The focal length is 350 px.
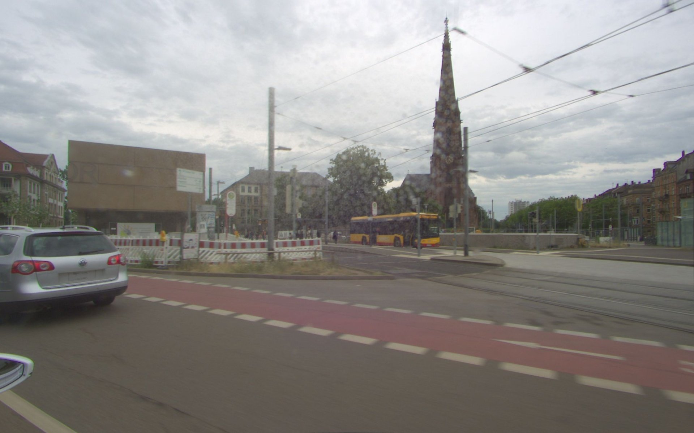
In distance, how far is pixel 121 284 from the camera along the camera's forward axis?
5.90 m

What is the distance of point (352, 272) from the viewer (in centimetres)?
1173

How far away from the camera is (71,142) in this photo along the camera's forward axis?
997 inches

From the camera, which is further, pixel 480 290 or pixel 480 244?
pixel 480 244

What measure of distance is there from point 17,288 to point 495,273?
1305 centimetres

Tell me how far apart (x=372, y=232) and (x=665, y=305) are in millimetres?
28549

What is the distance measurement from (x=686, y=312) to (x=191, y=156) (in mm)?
30176

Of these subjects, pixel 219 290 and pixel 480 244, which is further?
pixel 480 244

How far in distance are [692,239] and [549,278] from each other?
2880 centimetres

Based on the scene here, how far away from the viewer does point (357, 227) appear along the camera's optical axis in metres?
38.1

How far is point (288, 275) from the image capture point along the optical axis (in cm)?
1050

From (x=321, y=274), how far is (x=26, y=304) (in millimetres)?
7093

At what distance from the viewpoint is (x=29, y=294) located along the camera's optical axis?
4952 mm

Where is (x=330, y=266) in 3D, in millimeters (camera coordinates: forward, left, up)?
(13212, 619, -1571)

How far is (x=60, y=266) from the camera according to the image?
5.21 metres

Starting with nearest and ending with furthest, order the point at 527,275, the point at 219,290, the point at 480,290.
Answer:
the point at 219,290
the point at 480,290
the point at 527,275

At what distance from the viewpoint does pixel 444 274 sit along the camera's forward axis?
12.8 metres

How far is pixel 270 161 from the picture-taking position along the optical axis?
14.7 m

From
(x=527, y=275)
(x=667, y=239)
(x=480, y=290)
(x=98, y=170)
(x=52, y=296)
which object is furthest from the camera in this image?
(x=667, y=239)

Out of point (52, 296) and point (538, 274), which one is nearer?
point (52, 296)

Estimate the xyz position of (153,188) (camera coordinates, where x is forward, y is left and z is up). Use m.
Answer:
(27.70, 15.13, 2.64)

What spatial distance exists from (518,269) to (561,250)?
65.1 ft

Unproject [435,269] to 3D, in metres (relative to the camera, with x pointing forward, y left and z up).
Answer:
(14.74, -3.64, -1.85)
